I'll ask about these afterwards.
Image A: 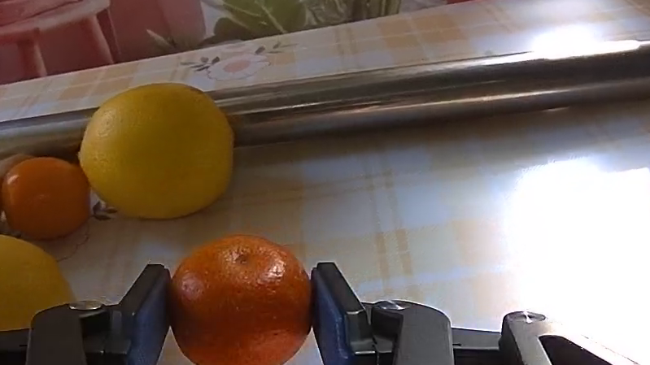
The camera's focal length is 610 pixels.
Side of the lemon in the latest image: left.
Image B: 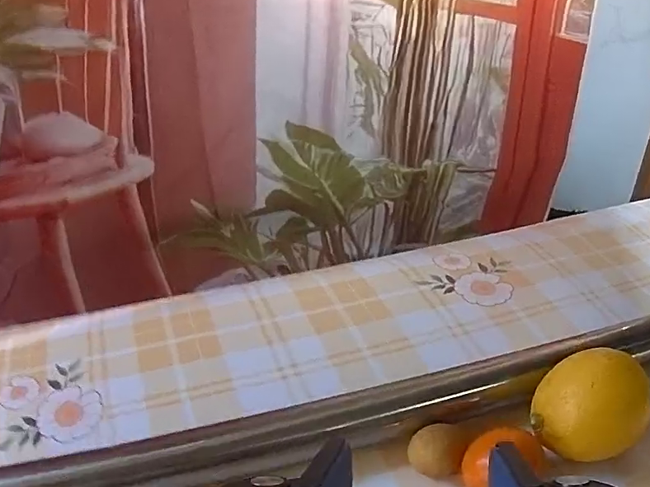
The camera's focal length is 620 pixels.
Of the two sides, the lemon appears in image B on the right.
